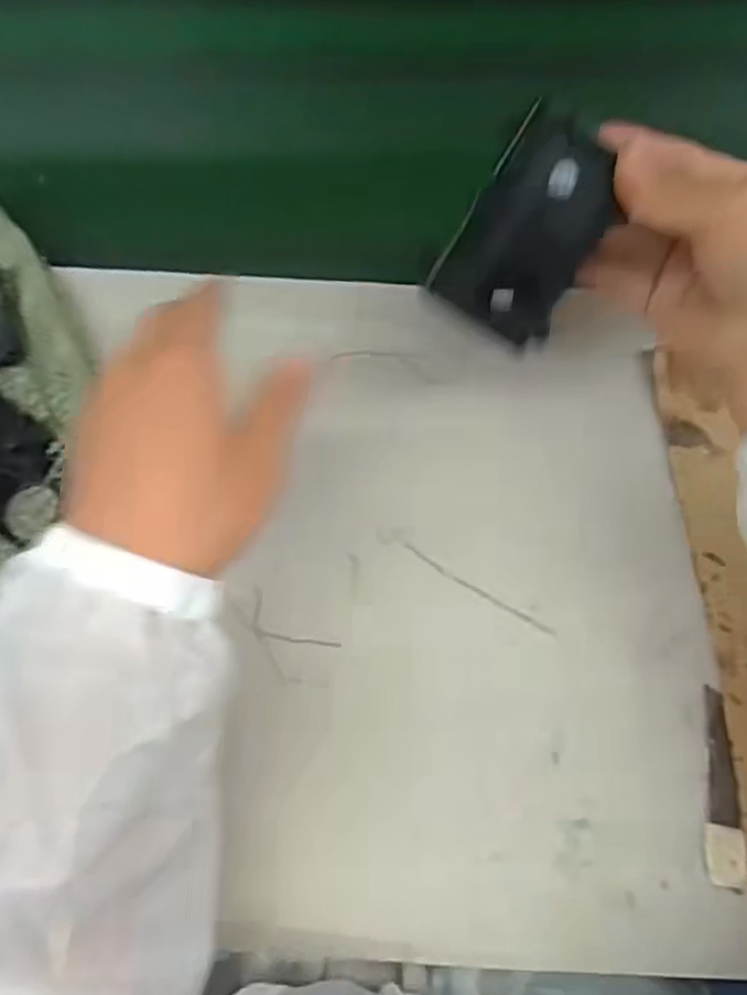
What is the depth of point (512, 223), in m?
0.36
